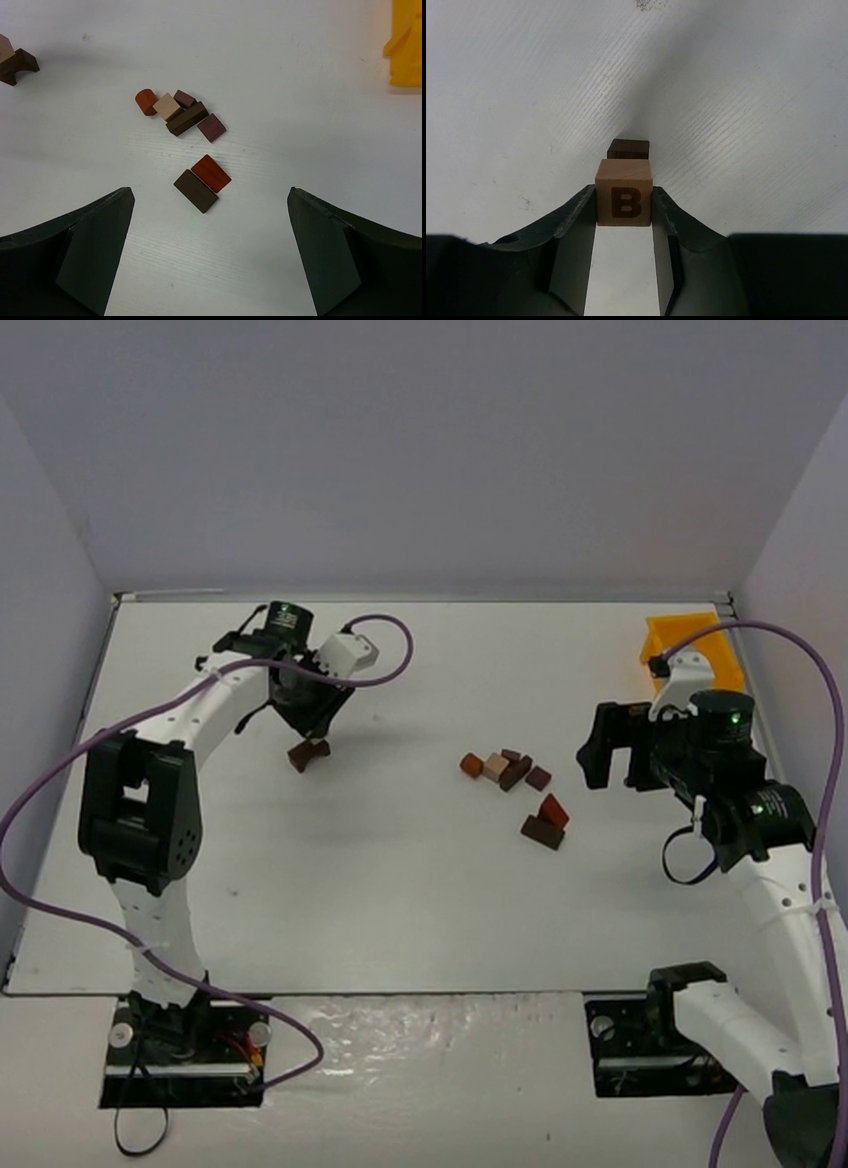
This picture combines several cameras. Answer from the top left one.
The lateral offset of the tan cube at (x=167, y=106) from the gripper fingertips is fifty-nine millimetres to the left.
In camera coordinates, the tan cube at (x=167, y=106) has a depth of three hundred sixty-two millimetres.
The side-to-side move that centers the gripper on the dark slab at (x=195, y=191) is nineteen millimetres to the left.
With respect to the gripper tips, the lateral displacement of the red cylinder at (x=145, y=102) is ninety-one millimetres to the left.
